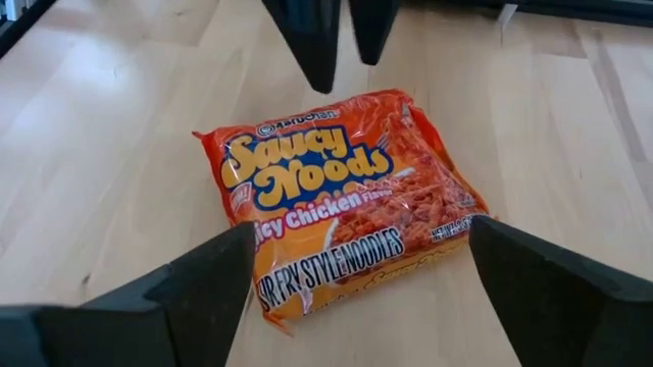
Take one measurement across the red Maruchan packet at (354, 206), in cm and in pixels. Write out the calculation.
Physical span ≈ 10.3 cm
Edges: (317, 108), (382, 281)
Span in the image = √((382 - 317)² + (281 - 108)²) = 185 px
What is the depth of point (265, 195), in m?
0.160
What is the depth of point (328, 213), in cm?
15.6
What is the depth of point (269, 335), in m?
0.164
